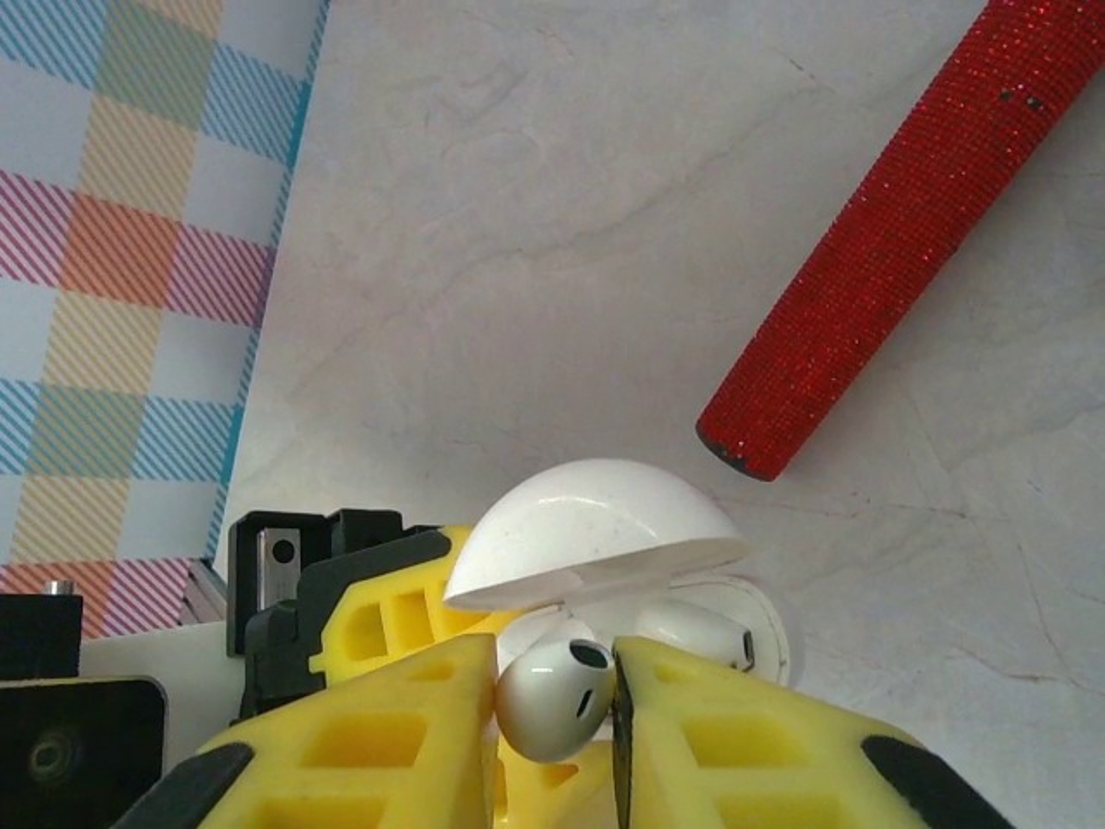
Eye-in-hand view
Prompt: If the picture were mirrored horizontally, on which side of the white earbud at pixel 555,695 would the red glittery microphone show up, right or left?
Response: Left

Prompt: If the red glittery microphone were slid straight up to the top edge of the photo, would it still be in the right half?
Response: Yes

